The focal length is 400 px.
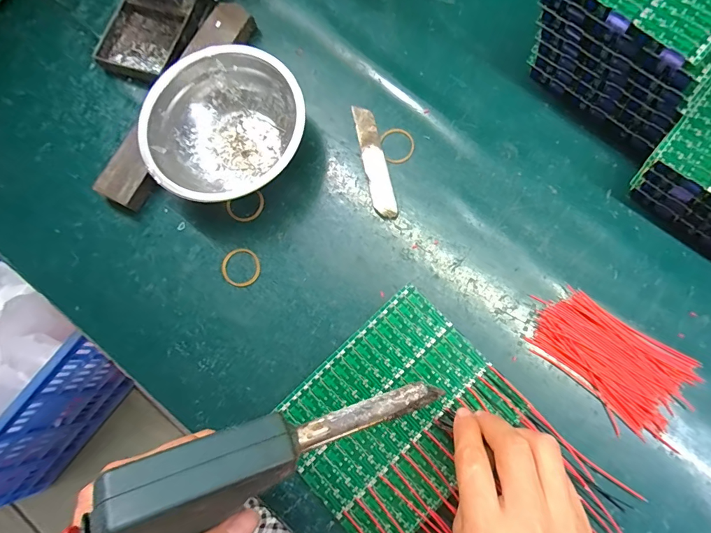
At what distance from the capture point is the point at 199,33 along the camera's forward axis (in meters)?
0.37

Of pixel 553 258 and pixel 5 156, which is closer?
pixel 553 258

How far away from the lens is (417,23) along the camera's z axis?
0.36m

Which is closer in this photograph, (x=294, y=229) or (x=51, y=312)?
(x=294, y=229)

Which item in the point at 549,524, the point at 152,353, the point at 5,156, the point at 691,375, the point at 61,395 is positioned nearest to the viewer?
the point at 549,524

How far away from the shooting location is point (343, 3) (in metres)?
0.38

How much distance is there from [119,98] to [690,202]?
1.563 feet

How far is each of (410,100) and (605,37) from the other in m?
0.15

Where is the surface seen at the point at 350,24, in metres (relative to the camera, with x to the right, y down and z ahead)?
(-0.002, -0.220, 0.370)

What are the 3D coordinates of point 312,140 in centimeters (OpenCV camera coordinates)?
(-3.4, -10.7, 34.9)

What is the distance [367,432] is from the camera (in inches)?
10.88

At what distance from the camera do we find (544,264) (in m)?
0.30

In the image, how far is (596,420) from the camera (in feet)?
0.87

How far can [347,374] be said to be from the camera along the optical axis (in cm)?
28.8

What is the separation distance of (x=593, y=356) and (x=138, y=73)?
0.45m

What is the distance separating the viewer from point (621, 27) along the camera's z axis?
0.783 ft

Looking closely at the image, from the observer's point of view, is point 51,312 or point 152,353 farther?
point 51,312

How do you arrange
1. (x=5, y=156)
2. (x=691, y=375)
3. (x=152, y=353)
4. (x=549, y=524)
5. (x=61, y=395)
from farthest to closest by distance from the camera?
(x=61, y=395) > (x=5, y=156) > (x=152, y=353) > (x=691, y=375) > (x=549, y=524)

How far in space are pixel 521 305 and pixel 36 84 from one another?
1.514 feet

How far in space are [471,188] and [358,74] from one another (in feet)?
0.47

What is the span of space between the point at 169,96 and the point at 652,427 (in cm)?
44.5

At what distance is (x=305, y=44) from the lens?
0.37 metres

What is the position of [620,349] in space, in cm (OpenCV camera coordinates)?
(19.4, 6.1, 26.7)
